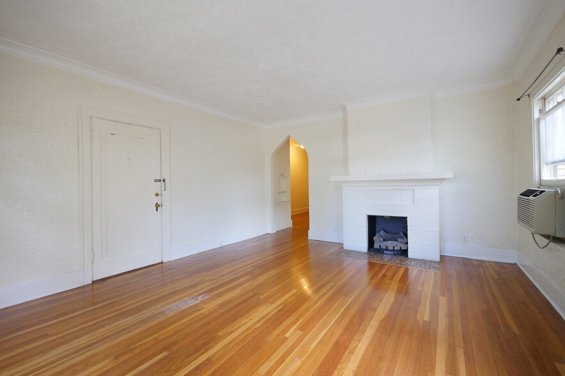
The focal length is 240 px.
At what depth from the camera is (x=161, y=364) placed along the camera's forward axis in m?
1.55

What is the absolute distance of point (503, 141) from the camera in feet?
11.2

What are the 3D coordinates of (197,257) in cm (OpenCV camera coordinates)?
(-141, 116, 394)

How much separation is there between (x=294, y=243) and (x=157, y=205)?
259 cm

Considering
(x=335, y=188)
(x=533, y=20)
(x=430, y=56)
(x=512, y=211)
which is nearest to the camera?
(x=533, y=20)

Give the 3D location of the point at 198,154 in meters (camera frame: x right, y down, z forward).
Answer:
(-1.50, -0.60, 4.22)

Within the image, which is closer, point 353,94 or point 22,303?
point 22,303

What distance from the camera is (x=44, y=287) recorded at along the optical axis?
101 inches

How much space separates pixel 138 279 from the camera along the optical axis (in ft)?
9.98

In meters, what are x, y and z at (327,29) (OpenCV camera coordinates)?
(0.43, -1.51, 2.25)

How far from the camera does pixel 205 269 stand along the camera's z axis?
3.36m

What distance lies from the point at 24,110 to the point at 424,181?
16.4 feet

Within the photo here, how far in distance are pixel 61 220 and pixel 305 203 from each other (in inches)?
304

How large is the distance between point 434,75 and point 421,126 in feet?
2.53

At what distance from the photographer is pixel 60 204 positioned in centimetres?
269

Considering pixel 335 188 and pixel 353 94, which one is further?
pixel 335 188

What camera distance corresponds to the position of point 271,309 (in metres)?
2.23

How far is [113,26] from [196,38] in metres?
0.71

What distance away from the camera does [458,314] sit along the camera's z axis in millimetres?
2074

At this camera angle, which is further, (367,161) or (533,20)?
(367,161)

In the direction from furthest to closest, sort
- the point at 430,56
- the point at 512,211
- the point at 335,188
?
the point at 335,188
the point at 512,211
the point at 430,56

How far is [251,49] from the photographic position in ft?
8.38

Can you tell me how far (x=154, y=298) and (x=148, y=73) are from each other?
2726 millimetres
